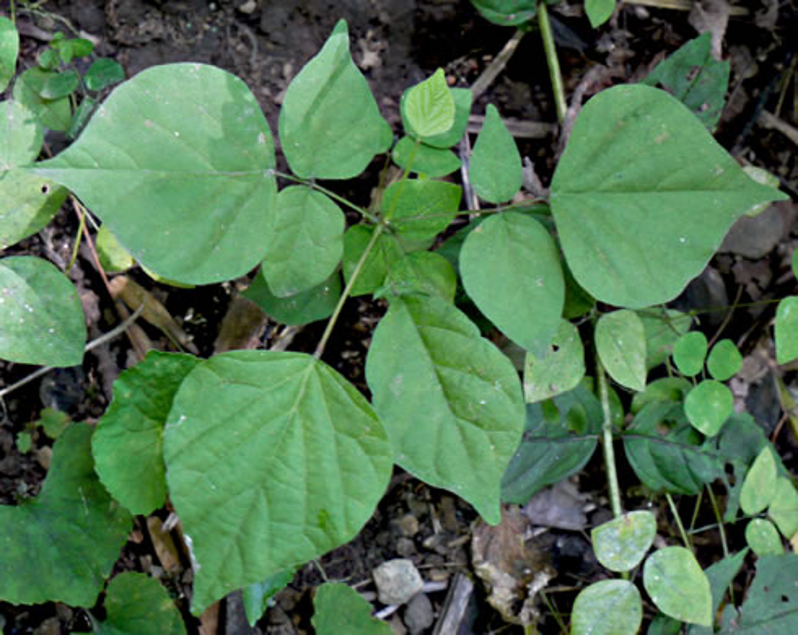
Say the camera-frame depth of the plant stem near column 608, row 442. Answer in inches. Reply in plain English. The plant stem near column 608, row 442 sits 14.9 inches from the camera.
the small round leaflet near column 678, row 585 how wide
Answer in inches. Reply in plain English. The real width of the small round leaflet near column 678, row 585 is roughly 0.8 inches.
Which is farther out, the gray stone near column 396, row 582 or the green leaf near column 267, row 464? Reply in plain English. Between the gray stone near column 396, row 582 and the green leaf near column 267, row 464, the more distant from the lens is the gray stone.
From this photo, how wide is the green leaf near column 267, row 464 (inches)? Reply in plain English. Side to side, the width of the green leaf near column 267, row 464 is about 3.1 inches.
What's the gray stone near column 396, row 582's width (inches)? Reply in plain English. Edge to edge, the gray stone near column 396, row 582 spans 0.6 inches.
